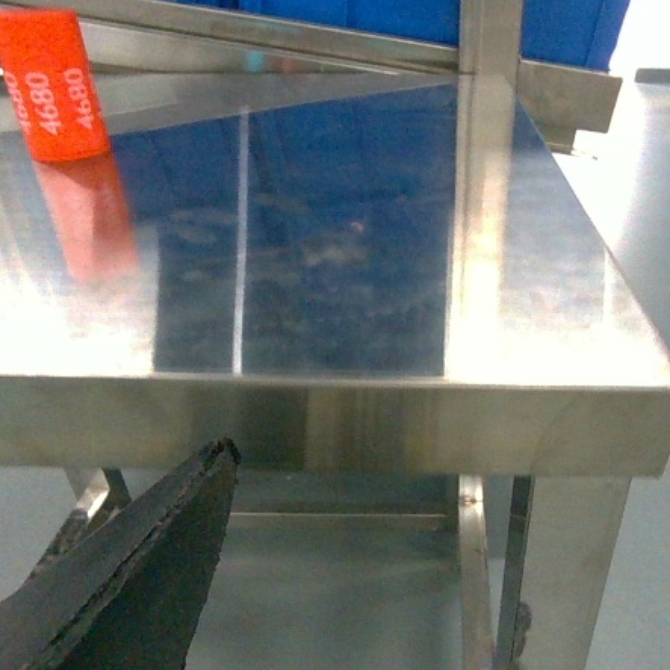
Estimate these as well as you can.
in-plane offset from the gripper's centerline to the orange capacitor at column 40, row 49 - 23.2 centimetres left; 3.1 centimetres up
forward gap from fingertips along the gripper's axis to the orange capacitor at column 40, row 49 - 29.8 centimetres
